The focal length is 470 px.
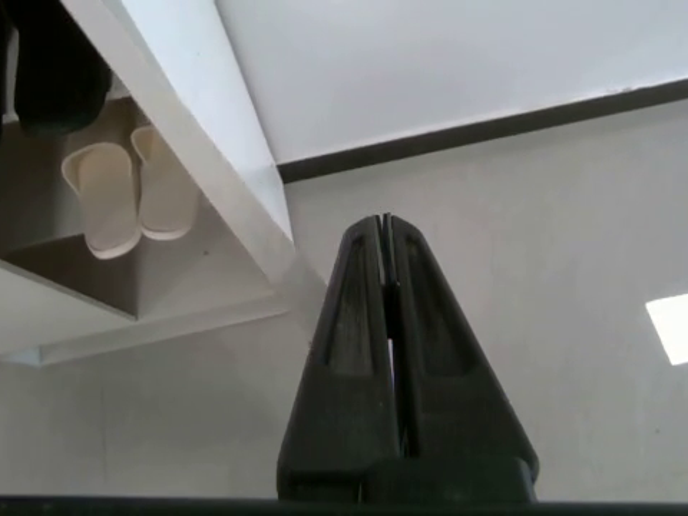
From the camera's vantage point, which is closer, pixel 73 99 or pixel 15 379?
pixel 73 99

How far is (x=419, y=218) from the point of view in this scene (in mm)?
952

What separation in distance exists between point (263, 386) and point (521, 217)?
618 millimetres

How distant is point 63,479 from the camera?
89.0 cm

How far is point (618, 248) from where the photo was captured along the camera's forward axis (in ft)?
3.066

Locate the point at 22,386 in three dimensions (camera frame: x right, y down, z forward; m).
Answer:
(-0.639, 0.255, 0.934)

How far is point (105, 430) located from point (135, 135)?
597 millimetres

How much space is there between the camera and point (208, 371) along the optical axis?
91.7 cm

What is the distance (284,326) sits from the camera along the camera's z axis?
922 mm

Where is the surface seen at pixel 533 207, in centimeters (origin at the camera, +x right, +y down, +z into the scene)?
(39.1, -10.5, 96.3)

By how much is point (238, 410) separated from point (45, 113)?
658mm

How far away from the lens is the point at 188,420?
903mm

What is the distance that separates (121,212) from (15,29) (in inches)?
9.58

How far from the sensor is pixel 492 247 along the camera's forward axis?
0.949 metres

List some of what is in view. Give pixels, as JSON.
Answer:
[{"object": "door", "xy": [192, 99]}]

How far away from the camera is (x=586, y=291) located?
0.917 meters

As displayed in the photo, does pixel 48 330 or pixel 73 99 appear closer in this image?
pixel 73 99
